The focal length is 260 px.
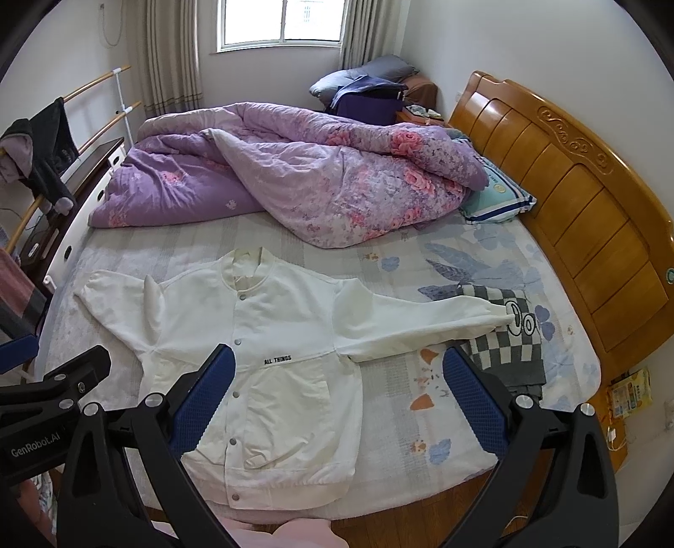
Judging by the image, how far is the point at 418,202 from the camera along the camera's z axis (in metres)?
0.859

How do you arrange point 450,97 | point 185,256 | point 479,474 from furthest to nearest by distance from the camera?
point 450,97, point 185,256, point 479,474

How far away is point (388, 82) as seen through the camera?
69.42 inches

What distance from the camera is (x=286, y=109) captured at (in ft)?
3.630

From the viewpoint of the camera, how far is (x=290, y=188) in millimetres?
836

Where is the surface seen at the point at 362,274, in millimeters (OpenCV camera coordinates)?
(75, -9, 810)

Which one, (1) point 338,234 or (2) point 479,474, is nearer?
(2) point 479,474

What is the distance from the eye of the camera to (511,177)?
1104 millimetres

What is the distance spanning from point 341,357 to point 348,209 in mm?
463

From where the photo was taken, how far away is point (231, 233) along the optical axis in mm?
848

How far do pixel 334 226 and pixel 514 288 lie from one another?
0.706 meters

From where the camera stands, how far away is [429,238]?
93.5 centimetres

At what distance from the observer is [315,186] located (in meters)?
0.850

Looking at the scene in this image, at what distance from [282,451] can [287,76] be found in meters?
3.328

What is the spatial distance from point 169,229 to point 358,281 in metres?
0.713

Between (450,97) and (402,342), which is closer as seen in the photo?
(402,342)

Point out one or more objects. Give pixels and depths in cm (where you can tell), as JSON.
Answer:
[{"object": "bed", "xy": [202, 249], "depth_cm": 79.7}, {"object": "checkered cloth", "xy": [505, 350], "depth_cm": 61.6}, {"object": "rumpled purple floral quilt", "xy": [294, 177], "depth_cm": 83.6}, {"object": "blue-striped pillow", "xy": [501, 202], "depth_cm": 101.3}, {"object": "wooden headboard", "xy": [590, 219]}]

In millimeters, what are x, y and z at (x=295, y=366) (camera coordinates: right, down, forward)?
(-101, 214, 603)
